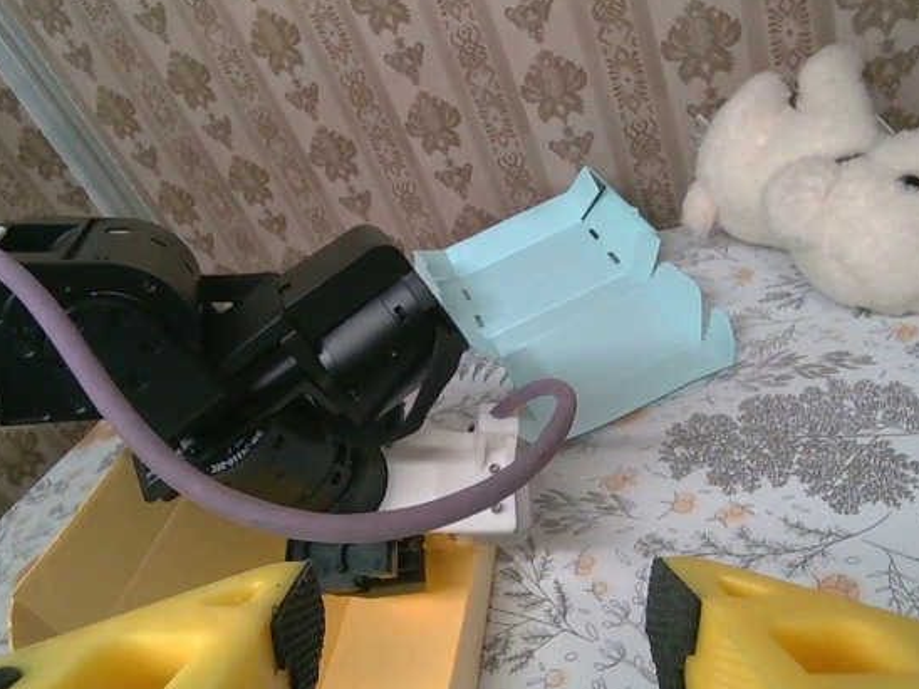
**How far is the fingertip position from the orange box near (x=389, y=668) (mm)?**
312 mm.

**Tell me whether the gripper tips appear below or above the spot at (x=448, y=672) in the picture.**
Above.

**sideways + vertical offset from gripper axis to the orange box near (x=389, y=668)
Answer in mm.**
Left by 49 mm, down by 248 mm.

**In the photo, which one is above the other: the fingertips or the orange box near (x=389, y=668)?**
The fingertips.

